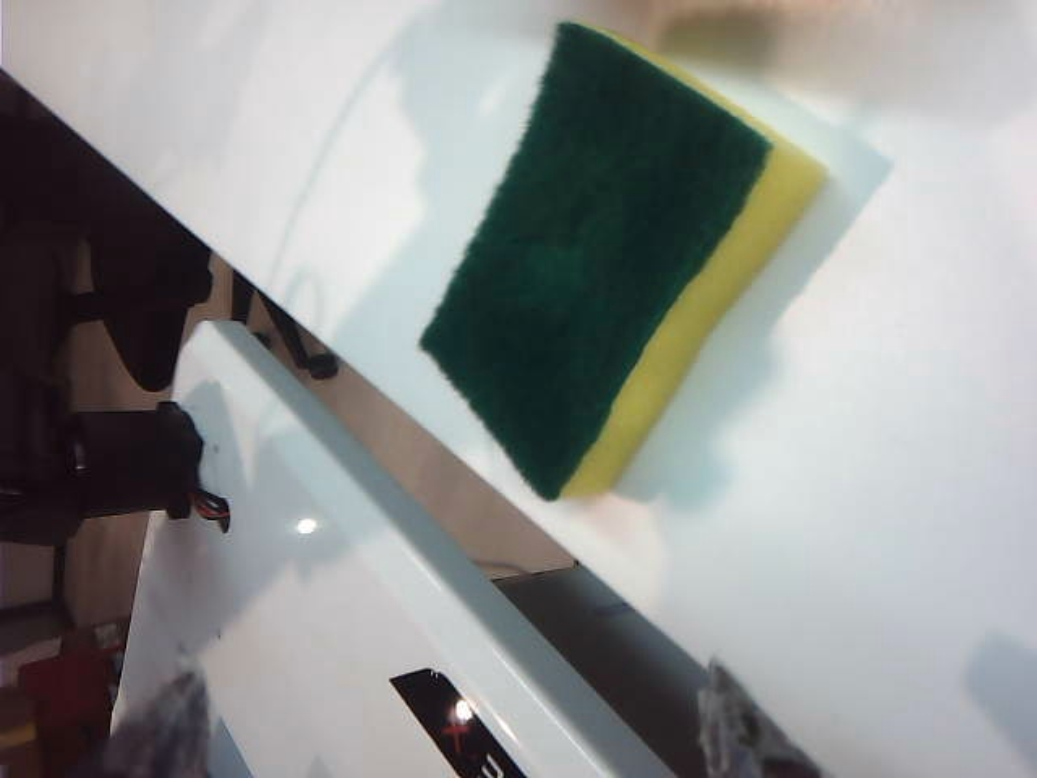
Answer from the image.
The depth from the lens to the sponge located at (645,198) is 167 mm.
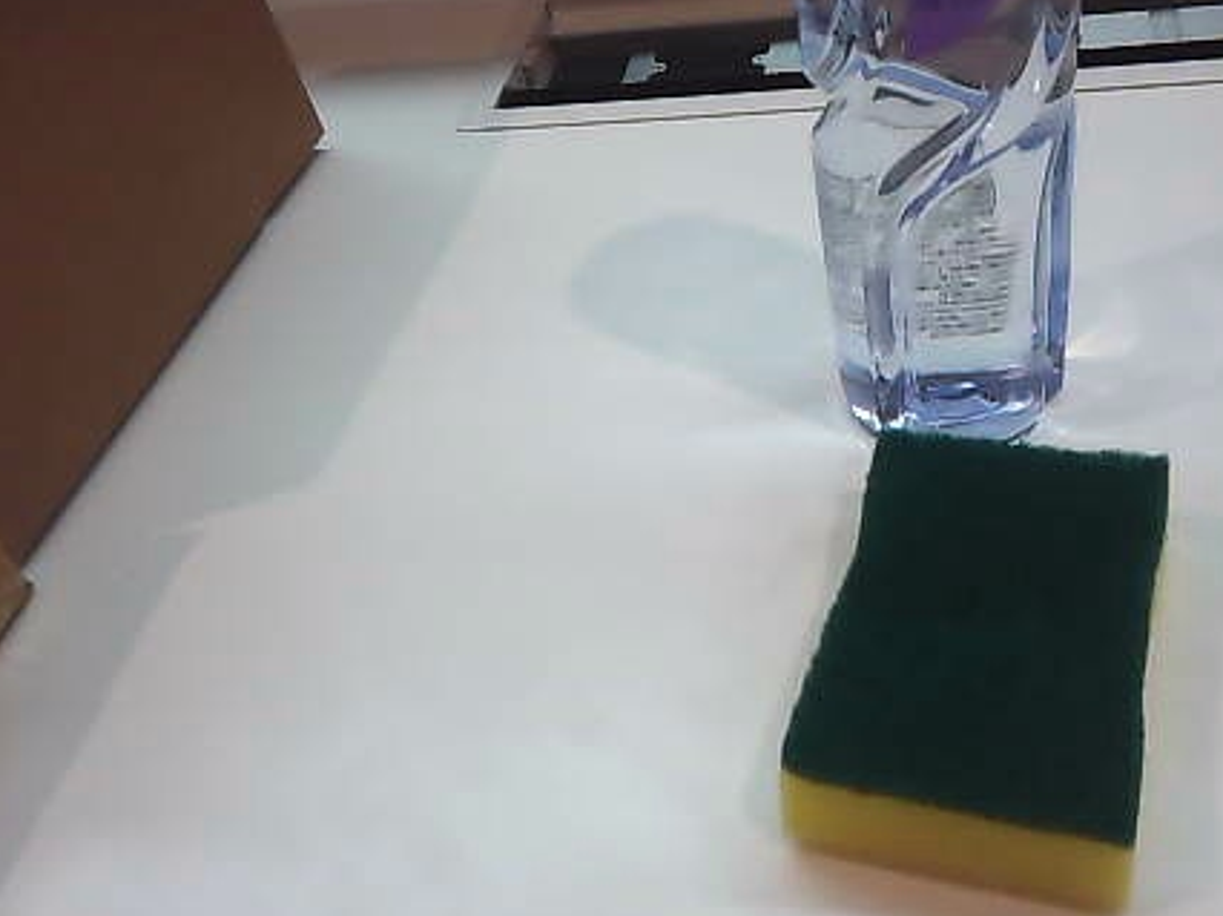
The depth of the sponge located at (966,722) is 265 mm.
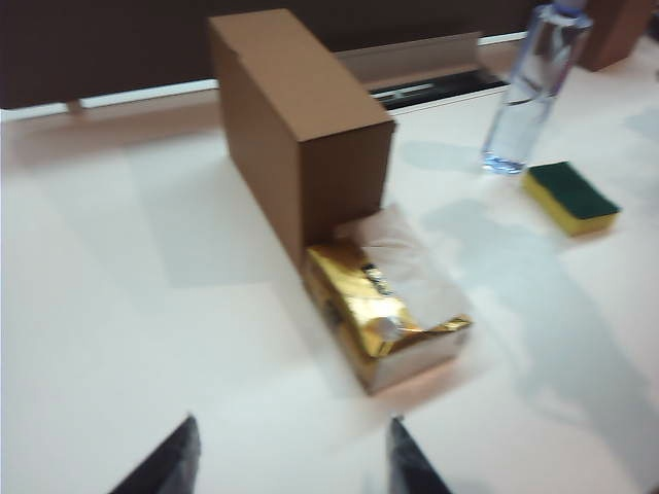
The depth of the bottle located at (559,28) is 507 mm.
